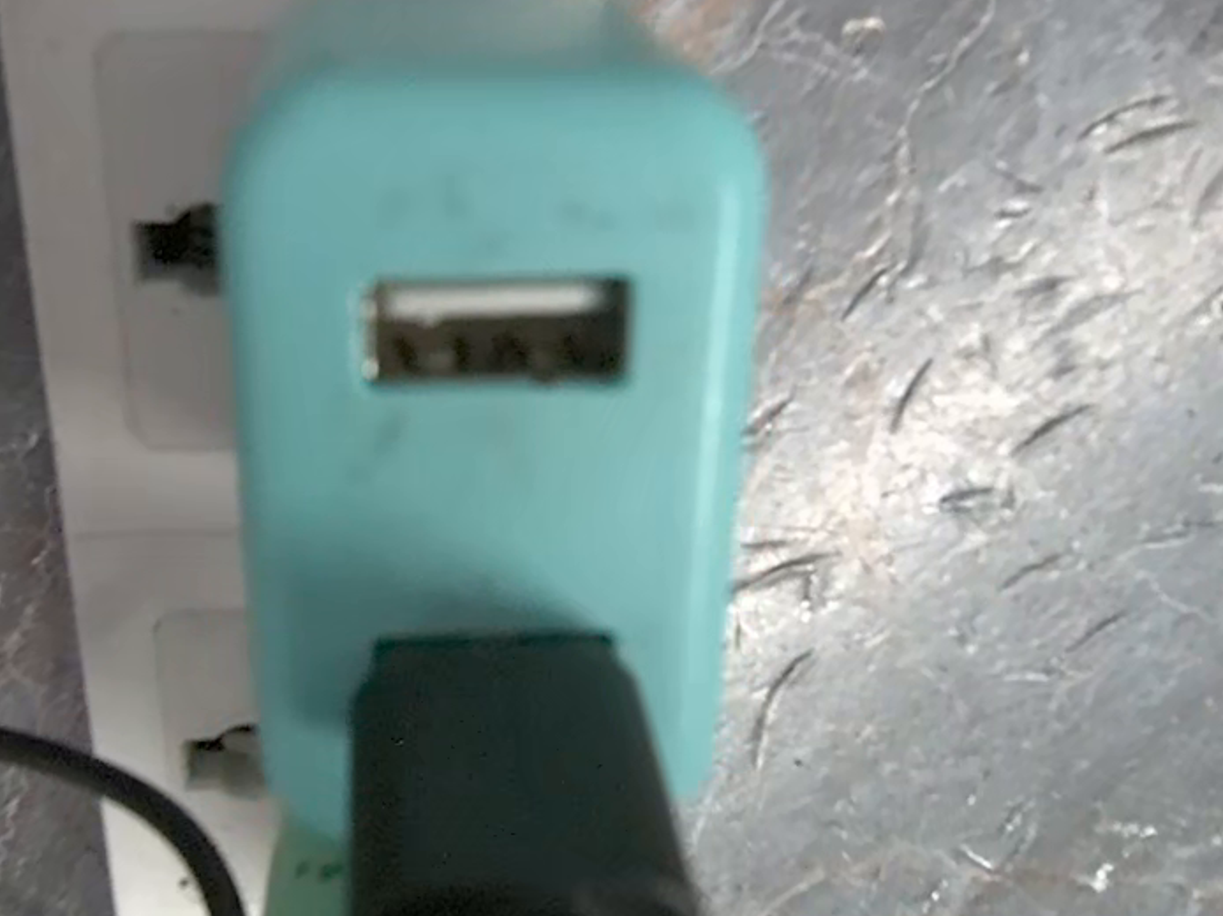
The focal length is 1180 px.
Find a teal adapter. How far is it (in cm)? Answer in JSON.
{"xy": [494, 189], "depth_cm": 6.4}
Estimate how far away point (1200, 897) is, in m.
0.17
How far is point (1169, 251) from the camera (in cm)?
13.5
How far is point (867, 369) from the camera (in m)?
0.14
